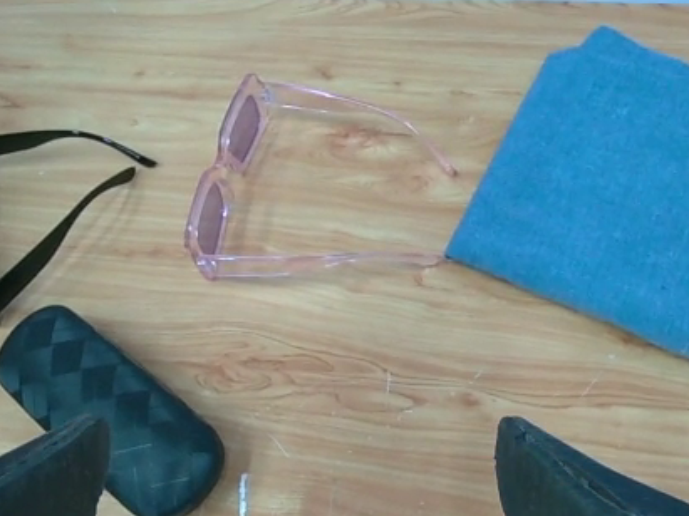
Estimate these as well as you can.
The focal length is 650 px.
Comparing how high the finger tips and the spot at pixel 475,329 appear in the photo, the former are lower.
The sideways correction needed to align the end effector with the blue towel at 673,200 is 0.211 m to the right.
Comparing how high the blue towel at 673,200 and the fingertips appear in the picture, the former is higher.
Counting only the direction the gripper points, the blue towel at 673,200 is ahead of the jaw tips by 0.233 m.
